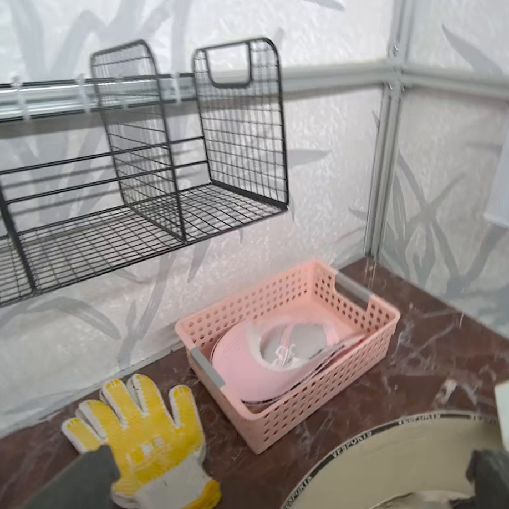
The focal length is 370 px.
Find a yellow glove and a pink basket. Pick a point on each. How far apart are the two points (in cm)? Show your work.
Yellow glove: at (165, 484), depth ~ 43.5 cm
Pink basket: at (309, 285), depth ~ 73.1 cm
Gap in the image plane ~ 26.8 cm
Depth gap = 73.1 - 43.5 = 29.6 cm
Total distance = sqrt(gap in the image plane**2 + depth gap**2) = sqrt(26.8**2 + 29.6**2) = 39.9 cm
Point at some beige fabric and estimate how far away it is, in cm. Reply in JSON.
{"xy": [409, 475], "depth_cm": 21.9}
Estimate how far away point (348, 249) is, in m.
0.912
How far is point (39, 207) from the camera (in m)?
0.458
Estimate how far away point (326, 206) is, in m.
0.807
